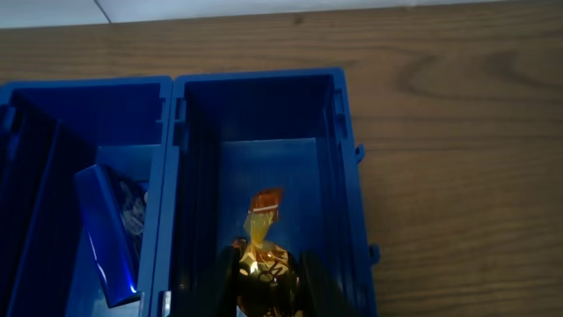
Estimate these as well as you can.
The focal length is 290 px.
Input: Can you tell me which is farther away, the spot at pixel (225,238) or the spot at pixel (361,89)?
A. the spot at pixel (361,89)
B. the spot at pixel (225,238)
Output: A. the spot at pixel (361,89)
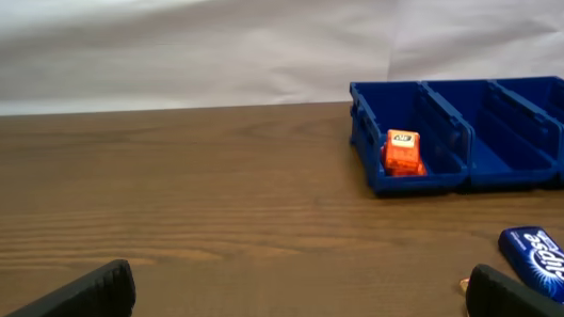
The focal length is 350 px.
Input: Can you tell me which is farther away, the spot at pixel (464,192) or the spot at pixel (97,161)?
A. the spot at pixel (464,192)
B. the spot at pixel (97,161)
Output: B. the spot at pixel (97,161)
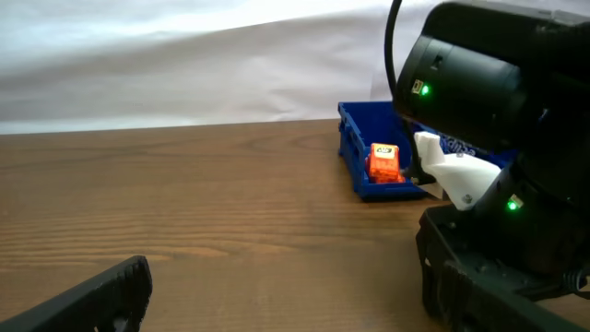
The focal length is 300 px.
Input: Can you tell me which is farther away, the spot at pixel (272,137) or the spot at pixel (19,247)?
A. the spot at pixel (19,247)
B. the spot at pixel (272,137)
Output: B. the spot at pixel (272,137)
